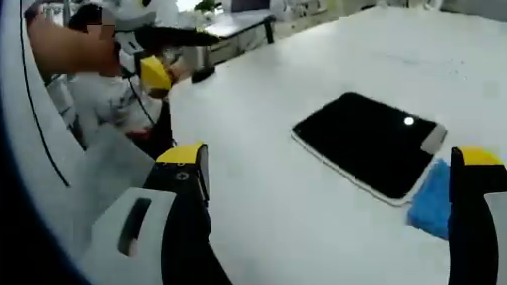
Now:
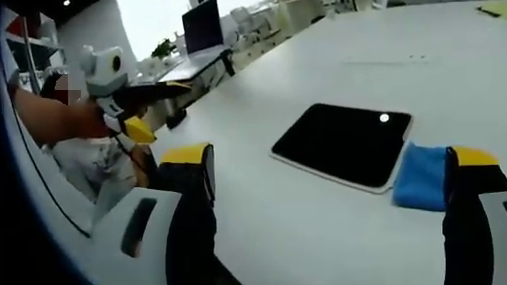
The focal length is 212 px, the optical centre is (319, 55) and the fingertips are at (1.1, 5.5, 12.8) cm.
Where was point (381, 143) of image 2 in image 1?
[406, 150]
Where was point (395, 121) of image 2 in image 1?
[417, 126]
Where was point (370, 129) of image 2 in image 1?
[397, 132]
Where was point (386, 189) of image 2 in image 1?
[403, 203]
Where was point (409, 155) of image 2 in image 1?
[437, 173]
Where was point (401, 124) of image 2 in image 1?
[423, 130]
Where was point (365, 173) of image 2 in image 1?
[384, 179]
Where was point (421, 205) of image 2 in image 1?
[436, 231]
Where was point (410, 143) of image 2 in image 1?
[440, 160]
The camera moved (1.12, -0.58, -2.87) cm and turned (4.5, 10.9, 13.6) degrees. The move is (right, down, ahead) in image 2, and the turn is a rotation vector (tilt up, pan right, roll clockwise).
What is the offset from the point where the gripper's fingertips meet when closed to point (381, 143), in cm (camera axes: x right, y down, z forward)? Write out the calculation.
Same point in image 1: (406, 150)
Lens distortion: too large to triangulate
Estimated depth ≈ 30.9 cm
Right of the camera ≈ 9.9 cm
Down from the camera ≈ 14.1 cm
Offset = (right, down, depth) - fingertips = (9.9, 14.1, 30.9) - (1.1, 5.5, 12.8) = (8.8, 8.6, 18.1) cm
Is that point where the fingertips would close? no
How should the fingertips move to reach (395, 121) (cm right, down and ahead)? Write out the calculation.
Same point in image 1: (417, 126)
Lens distortion: too large to triangulate
Estimated depth ≈ 34.3 cm
Right of the camera ≈ 13.3 cm
Down from the camera ≈ 11.6 cm
Offset = (right, down, depth) - fingertips = (13.3, 11.6, 34.3) - (1.1, 5.5, 12.8) = (12.2, 6.1, 21.5) cm
Is that point where the fingertips would close? no
